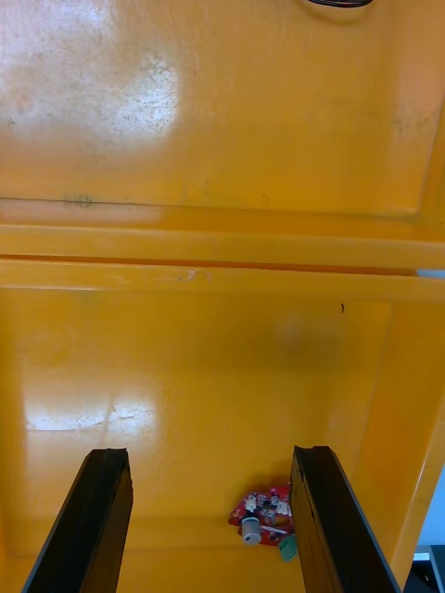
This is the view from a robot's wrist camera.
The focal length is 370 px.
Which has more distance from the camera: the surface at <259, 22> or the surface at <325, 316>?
The surface at <325, 316>
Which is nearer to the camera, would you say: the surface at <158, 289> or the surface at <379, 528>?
The surface at <158, 289>
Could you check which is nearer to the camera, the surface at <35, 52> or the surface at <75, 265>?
The surface at <75, 265>
